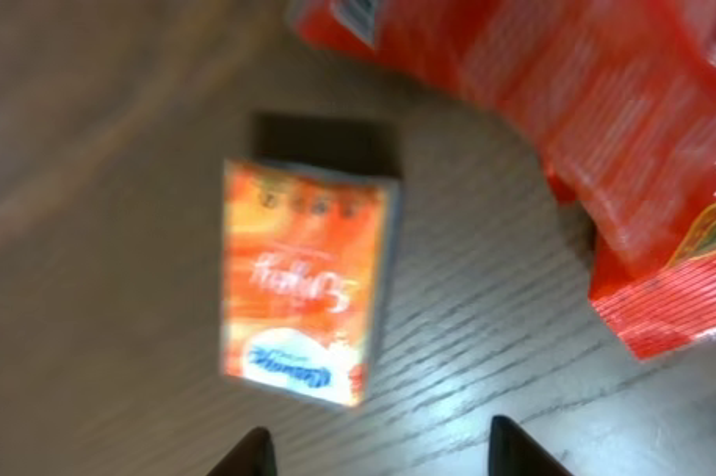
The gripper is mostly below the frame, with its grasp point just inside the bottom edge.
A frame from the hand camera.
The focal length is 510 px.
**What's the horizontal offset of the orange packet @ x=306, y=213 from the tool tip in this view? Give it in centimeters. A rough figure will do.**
Something like 2 centimeters left.

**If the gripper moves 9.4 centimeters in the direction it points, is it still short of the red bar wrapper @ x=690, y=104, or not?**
no

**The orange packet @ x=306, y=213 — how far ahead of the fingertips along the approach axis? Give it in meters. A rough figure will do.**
Approx. 0.07 meters.

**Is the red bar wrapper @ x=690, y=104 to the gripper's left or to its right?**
Easy: right.

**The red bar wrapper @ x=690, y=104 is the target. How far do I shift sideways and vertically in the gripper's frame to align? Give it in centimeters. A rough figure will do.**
Shift 7 centimeters right and 6 centimeters up.

